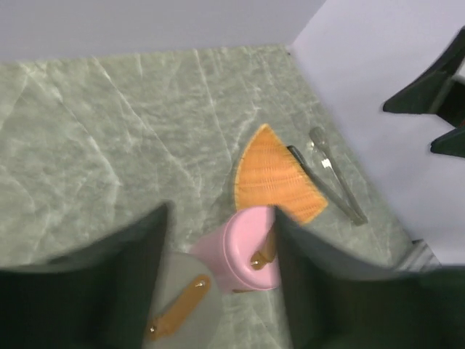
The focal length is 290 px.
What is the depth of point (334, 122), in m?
0.862
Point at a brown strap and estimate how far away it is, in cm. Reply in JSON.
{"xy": [165, 323], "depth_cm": 26.1}
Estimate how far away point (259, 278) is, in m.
0.345
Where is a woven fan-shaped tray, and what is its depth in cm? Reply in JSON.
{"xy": [270, 177], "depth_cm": 62.1}
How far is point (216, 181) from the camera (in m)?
0.566
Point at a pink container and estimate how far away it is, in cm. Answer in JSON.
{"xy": [227, 250], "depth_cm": 35.5}
